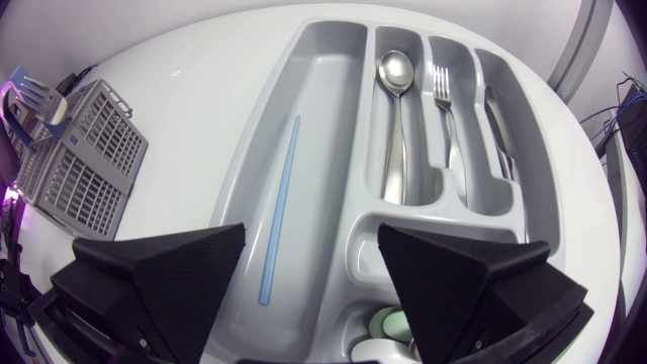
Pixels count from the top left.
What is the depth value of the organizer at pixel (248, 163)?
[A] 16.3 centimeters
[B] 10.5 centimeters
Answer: A
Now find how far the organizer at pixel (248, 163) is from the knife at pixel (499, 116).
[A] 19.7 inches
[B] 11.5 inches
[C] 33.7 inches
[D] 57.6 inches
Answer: B
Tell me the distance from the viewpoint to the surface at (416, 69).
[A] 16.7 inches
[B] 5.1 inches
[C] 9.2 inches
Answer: C
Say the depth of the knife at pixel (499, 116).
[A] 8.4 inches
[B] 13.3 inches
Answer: A
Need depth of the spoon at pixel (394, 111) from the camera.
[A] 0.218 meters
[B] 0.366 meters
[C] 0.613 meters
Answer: A
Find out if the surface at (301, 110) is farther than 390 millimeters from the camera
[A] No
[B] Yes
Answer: A
